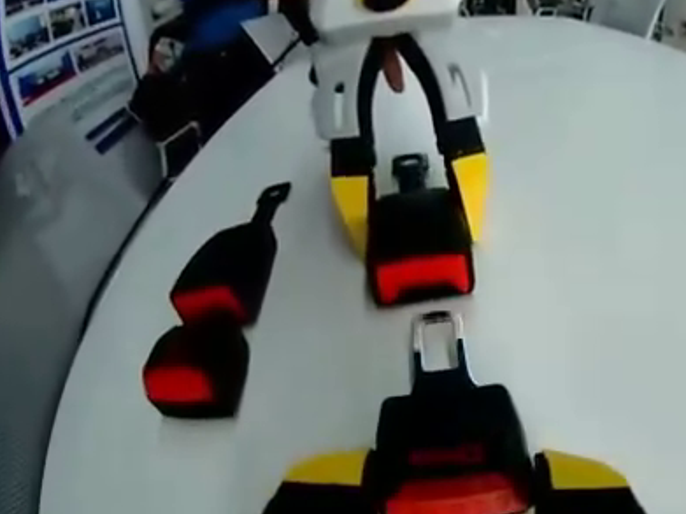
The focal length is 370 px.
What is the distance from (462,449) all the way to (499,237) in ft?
0.449

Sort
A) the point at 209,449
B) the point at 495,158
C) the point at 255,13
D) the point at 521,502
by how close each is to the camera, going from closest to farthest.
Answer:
the point at 521,502 < the point at 209,449 < the point at 495,158 < the point at 255,13

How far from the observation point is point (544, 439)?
4.28 inches

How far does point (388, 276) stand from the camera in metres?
0.167

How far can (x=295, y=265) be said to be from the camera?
23.0 cm

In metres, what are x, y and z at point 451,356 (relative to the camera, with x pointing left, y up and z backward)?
(-0.045, -0.043, -0.149)

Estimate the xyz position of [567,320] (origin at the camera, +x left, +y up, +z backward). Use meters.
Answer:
(-0.100, -0.028, -0.144)

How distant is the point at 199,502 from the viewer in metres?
0.130

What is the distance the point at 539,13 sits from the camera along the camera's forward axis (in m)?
4.245

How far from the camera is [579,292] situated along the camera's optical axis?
153mm

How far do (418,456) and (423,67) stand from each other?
0.184 metres

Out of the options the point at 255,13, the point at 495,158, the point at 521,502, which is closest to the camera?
the point at 521,502

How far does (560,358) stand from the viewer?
0.131 metres

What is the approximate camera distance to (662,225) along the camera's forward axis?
16.7cm

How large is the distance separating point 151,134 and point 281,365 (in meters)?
2.031

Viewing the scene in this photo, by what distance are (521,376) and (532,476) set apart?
55 mm

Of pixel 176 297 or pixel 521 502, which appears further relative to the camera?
pixel 176 297

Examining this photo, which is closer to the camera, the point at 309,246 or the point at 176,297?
the point at 176,297

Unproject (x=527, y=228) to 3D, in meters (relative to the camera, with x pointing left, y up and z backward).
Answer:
(-0.106, 0.018, -0.198)

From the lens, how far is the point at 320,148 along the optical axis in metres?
0.370

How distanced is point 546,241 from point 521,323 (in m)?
0.063

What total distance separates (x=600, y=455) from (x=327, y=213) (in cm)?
22.4

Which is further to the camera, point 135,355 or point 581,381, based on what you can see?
point 135,355
